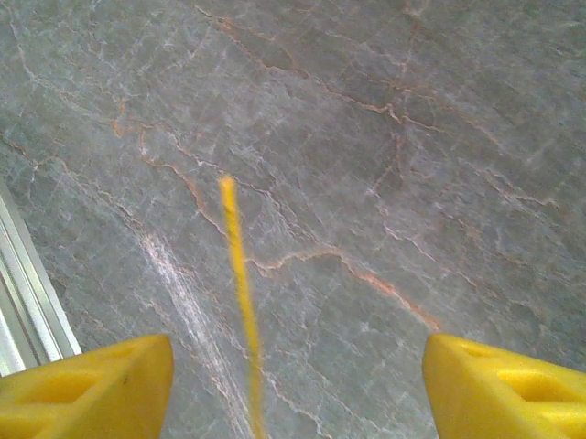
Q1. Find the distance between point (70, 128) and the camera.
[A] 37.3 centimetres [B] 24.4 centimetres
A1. [B]

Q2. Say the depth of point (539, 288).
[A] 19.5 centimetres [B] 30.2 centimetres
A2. [A]

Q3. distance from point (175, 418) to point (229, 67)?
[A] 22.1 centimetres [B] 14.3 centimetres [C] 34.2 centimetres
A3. [A]

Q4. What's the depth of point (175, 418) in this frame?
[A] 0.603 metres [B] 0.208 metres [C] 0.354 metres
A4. [B]

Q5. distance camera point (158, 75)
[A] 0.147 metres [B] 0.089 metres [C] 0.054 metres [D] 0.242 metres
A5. [D]

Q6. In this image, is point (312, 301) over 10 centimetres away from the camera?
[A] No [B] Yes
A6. [B]

